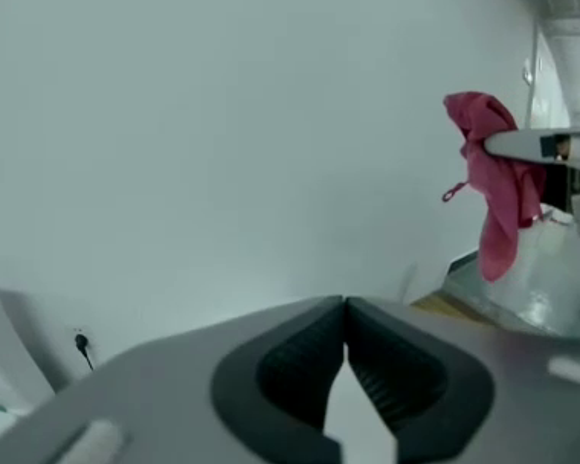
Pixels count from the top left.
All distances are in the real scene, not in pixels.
Input: Please determine how far apart pixel (402, 84) and pixel (318, 41) are.
Output: 341 millimeters.
Input: Please determine how far apart pixel (393, 263) and pixel (356, 280) are.
Output: 204 millimeters.
Input: Please determine how far apart pixel (527, 49) and pixel (318, 60) are.
Output: 1955 millimeters.
Input: closer one? pixel (393, 263) / pixel (318, 60)
Output: Pixel (318, 60).
Input: pixel (356, 280) further than 400 millimeters from cam
Reply YES or NO.
Output: YES.
Input: Pixel (318, 41) and pixel (527, 49): which one is nearer to the camera?
Output: Pixel (318, 41).
